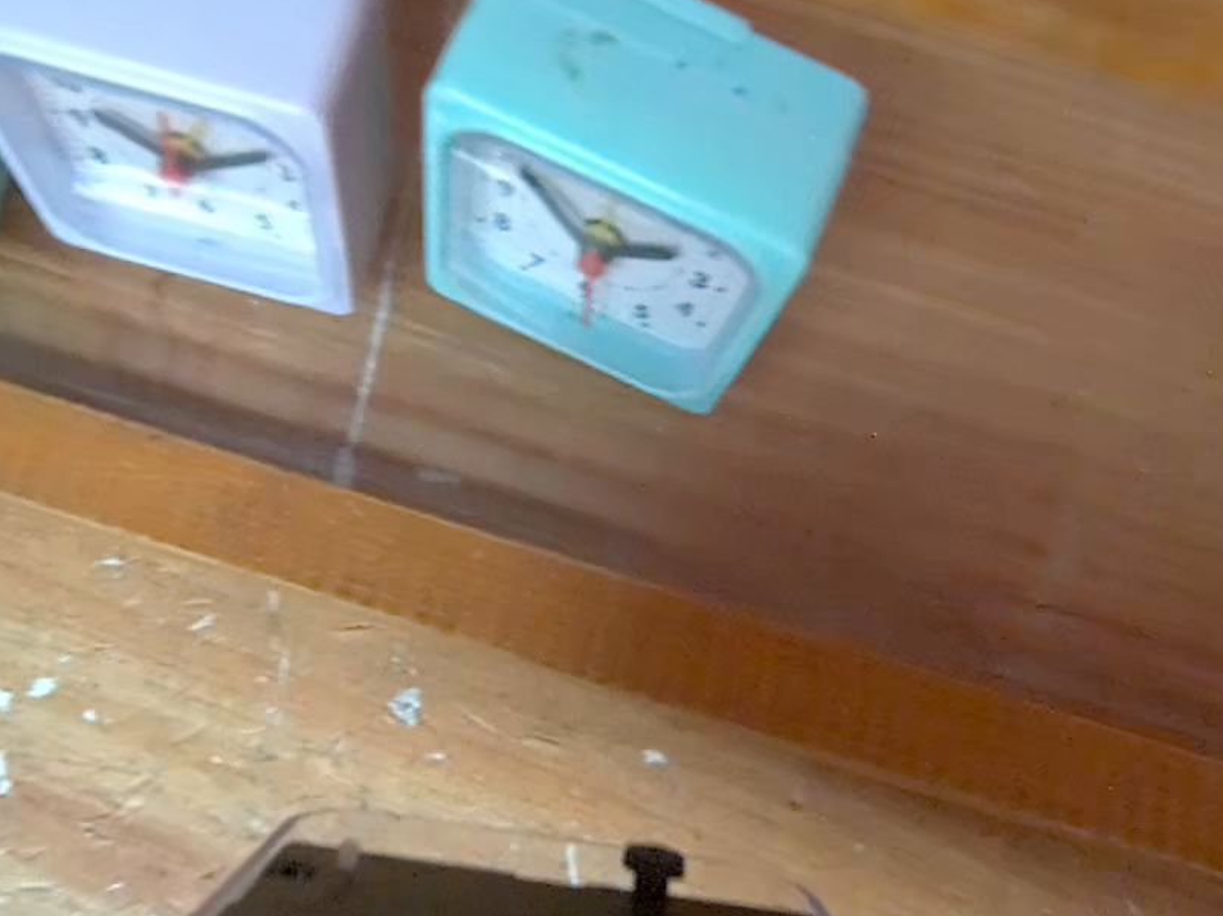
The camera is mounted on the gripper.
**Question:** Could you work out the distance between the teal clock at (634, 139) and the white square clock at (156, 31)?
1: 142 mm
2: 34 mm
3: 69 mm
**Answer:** 3: 69 mm

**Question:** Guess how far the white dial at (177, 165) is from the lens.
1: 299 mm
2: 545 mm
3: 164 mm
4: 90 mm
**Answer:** 3: 164 mm

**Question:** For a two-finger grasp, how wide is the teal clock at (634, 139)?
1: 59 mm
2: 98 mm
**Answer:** 1: 59 mm

